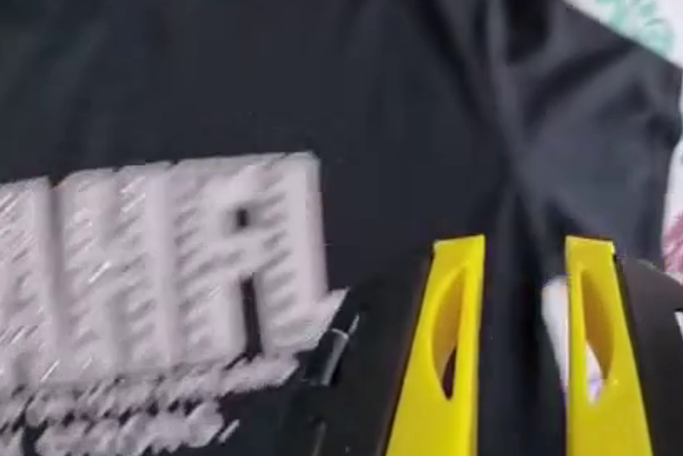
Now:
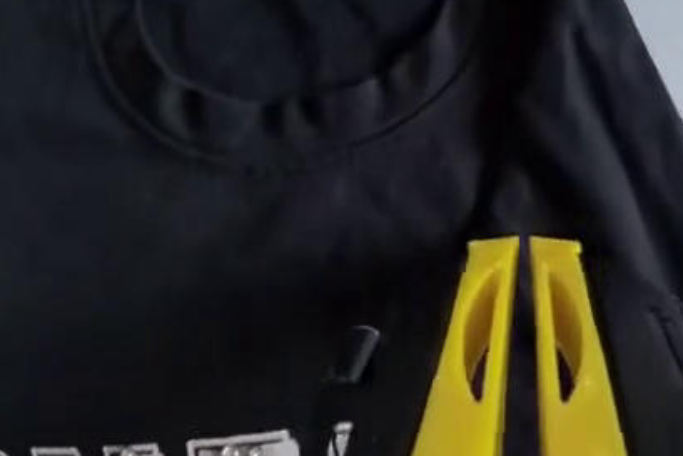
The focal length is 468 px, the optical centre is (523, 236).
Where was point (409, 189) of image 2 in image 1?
[143, 25]
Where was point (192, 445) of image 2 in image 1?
out of view
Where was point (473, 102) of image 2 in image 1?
out of view
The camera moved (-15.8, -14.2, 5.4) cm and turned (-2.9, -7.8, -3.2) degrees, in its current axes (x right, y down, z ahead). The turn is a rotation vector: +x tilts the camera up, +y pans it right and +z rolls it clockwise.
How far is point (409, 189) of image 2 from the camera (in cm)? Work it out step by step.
Same point in image 1: (143, 25)
Lens distortion: too large to triangulate
Estimated depth ≈ 19.5 cm
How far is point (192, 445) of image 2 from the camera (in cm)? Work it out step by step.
Same point in image 1: out of view, so can't triangulate
Estimated depth ≈ 15.2 cm
